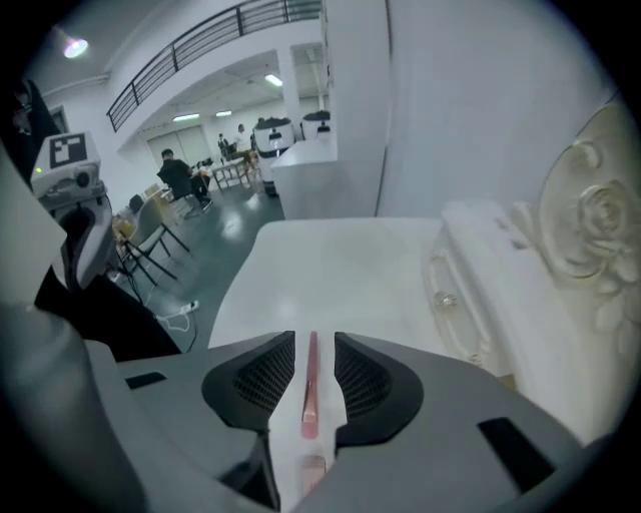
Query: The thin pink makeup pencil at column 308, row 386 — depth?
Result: Maybe 0.126 m.
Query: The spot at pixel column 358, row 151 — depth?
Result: Roughly 0.637 m from the viewpoint.
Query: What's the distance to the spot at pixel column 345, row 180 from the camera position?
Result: Close to 0.754 m.
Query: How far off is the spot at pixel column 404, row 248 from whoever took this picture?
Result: The spot at pixel column 404, row 248 sits about 0.241 m away.
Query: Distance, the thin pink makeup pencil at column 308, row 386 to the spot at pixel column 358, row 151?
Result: My estimate is 0.843 m.
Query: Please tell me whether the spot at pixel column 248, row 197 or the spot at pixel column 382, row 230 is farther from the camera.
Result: The spot at pixel column 248, row 197 is further.
